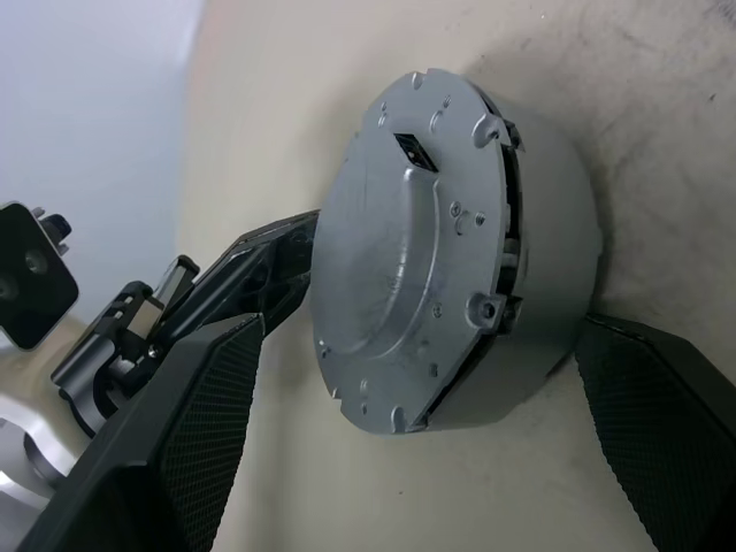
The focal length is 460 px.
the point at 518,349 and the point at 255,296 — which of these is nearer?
the point at 518,349

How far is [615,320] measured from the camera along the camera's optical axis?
3.43 inches

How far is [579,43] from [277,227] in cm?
10.3

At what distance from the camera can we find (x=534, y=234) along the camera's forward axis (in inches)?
3.15

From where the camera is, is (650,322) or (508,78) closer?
(650,322)

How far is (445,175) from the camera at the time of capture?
9.0cm

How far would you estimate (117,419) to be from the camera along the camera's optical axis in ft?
0.205

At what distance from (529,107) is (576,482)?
0.308 feet

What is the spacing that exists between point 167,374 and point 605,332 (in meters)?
0.074

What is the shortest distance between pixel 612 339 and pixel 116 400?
0.143 meters

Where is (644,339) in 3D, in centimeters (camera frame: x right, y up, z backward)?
(4.6, -1.0, -7.5)

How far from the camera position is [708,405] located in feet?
0.203

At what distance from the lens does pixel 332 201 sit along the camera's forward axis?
0.423 feet

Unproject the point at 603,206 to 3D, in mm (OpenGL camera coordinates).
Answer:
(54, 16, -102)

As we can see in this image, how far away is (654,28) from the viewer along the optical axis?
0.095 meters

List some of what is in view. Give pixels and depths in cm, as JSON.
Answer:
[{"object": "motor housing", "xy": [541, 276], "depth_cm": 8.3}]

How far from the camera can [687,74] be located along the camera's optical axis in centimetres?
8.9

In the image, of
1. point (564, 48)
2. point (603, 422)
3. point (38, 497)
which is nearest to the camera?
point (603, 422)
